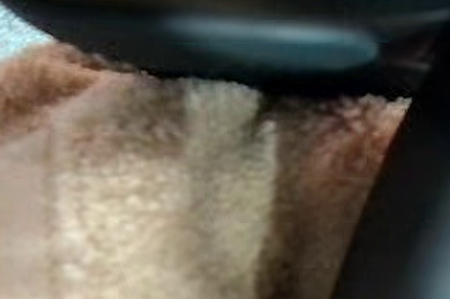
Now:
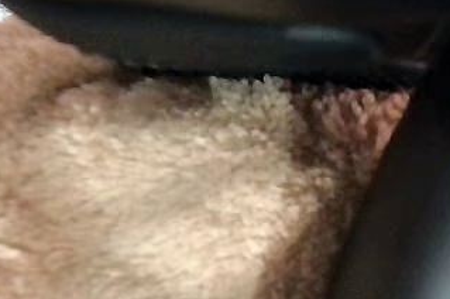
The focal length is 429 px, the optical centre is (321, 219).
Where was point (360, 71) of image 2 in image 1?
on the gripper
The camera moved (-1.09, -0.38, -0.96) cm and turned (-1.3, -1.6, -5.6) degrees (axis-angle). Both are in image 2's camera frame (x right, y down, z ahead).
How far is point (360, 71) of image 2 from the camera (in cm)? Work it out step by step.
Same point in image 1: it moves with the camera, so can't triangulate
Depth ≈ 6.4 cm
